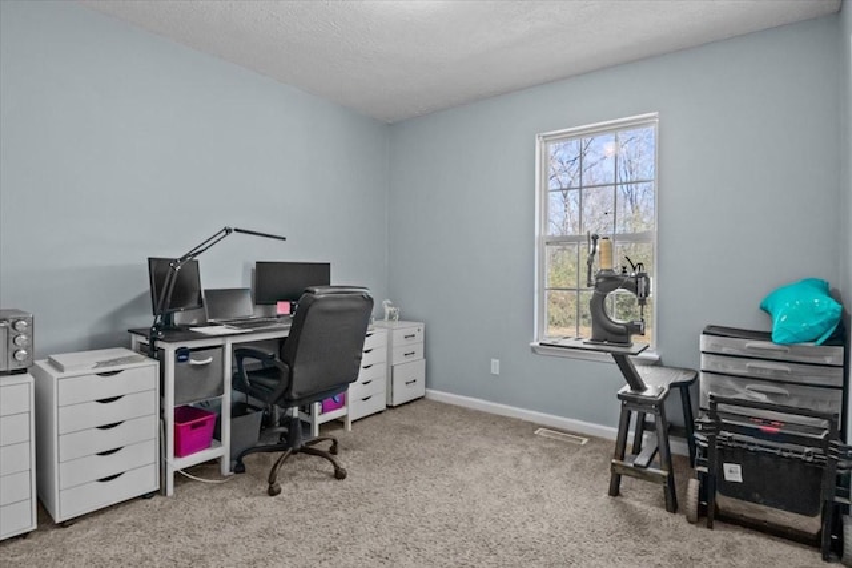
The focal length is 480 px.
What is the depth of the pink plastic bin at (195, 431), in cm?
261.7
